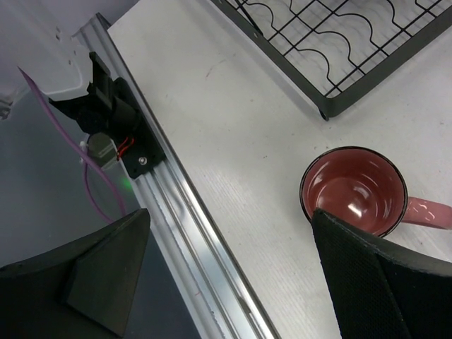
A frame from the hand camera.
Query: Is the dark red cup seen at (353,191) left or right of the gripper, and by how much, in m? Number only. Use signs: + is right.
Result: +0.136
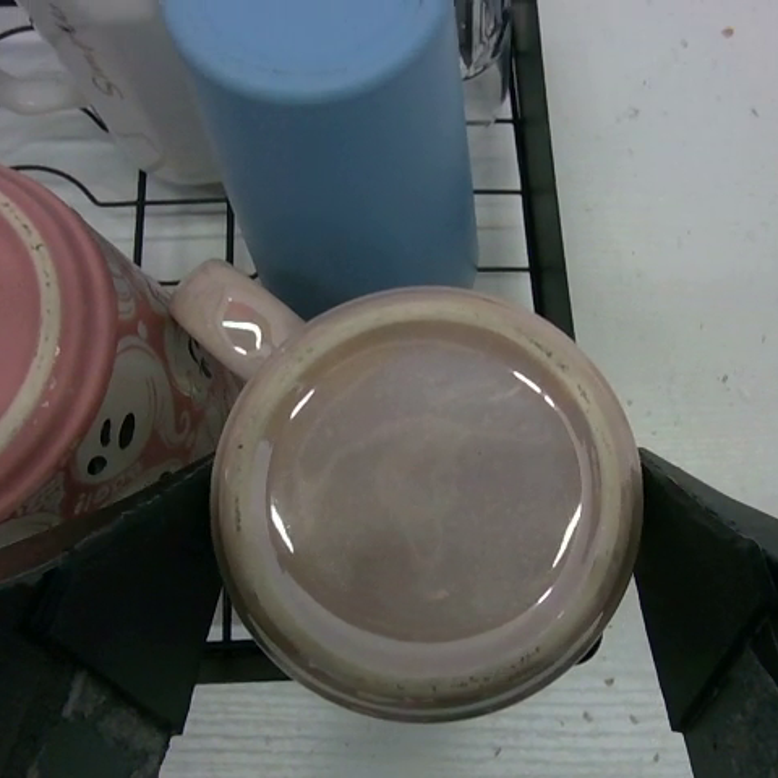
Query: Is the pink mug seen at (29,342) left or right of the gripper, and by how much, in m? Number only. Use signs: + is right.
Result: -0.073
